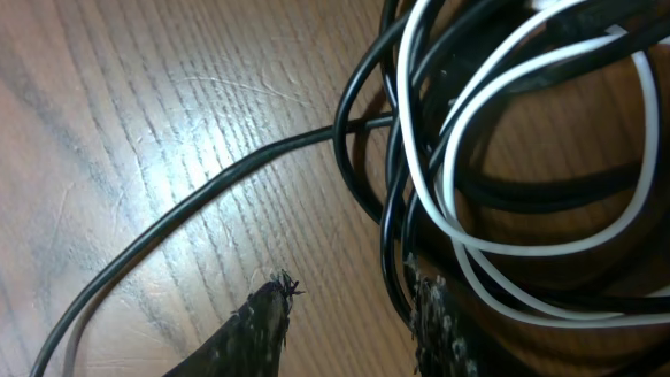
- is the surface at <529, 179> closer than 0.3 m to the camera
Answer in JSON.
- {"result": true}
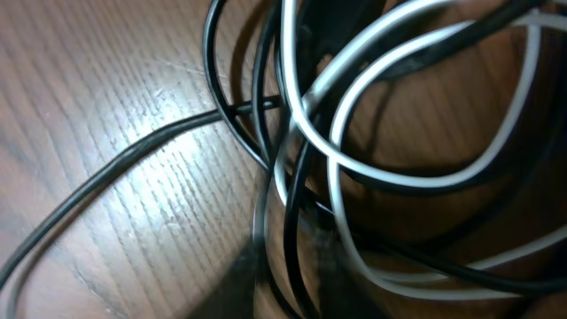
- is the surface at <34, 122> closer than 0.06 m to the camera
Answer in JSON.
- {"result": false}
